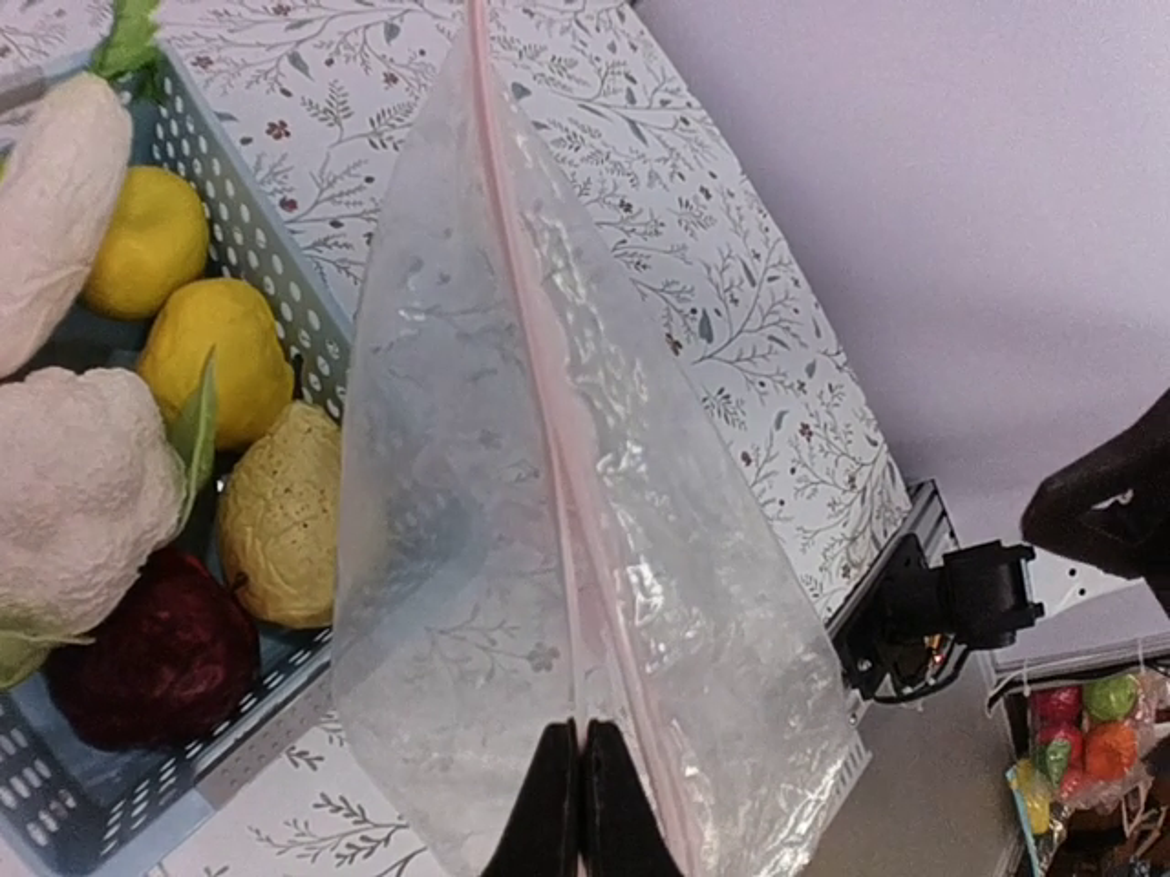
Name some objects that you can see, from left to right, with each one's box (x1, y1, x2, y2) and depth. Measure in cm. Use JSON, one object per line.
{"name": "white cauliflower", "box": [0, 367, 185, 638], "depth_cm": 14.8}
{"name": "dark red onion", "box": [44, 548, 260, 751], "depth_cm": 16.7}
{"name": "yellow lemon", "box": [82, 166, 208, 320], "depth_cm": 21.3}
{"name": "yellow lemon", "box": [137, 280, 294, 449], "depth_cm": 22.1}
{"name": "yellow lemon", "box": [218, 402, 342, 629], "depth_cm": 20.3}

